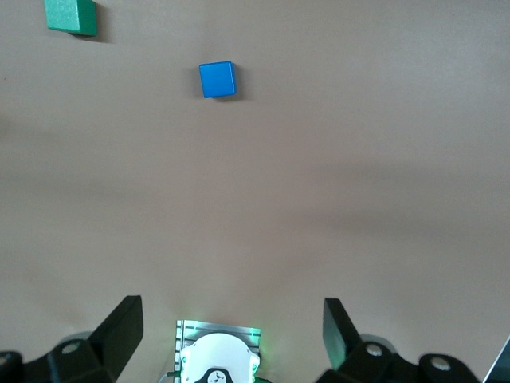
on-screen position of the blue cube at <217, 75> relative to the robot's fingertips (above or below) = Above.
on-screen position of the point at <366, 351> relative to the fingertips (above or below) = Below.
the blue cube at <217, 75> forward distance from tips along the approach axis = 0.335 m.
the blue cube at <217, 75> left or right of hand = Left.
